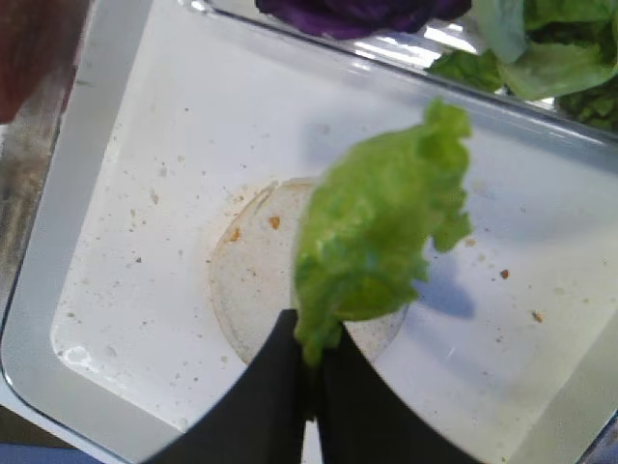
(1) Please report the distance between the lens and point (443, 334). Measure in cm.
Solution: 21.3cm
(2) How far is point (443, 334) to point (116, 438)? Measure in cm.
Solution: 17.2cm
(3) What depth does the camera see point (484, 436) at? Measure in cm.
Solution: 22.0cm
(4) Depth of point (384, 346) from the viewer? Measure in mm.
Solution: 211mm
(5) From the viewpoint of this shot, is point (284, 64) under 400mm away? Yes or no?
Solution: yes
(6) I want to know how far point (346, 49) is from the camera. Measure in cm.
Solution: 19.7cm
